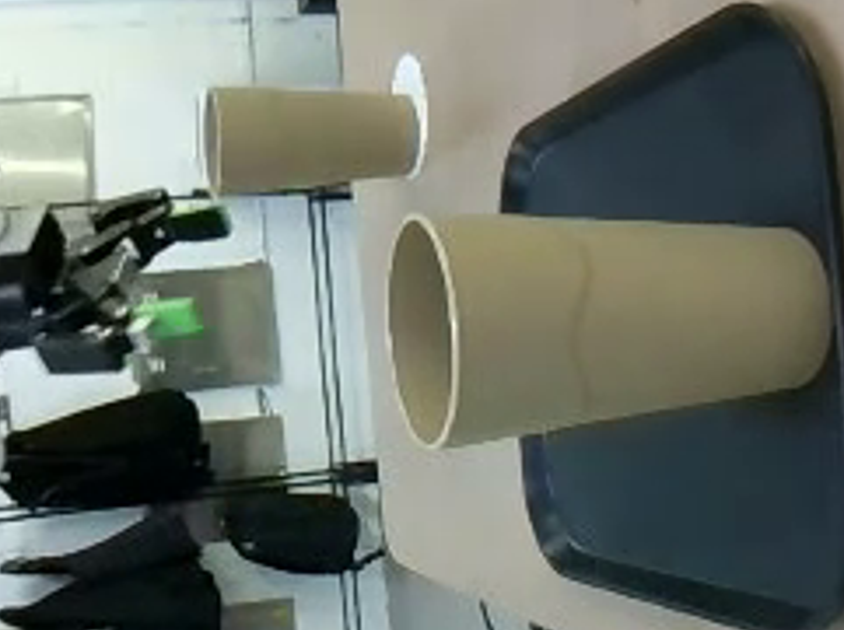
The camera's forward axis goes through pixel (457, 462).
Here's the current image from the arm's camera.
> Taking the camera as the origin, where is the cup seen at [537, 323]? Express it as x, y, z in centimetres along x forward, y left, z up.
(42.9, -2.6, 5.1)
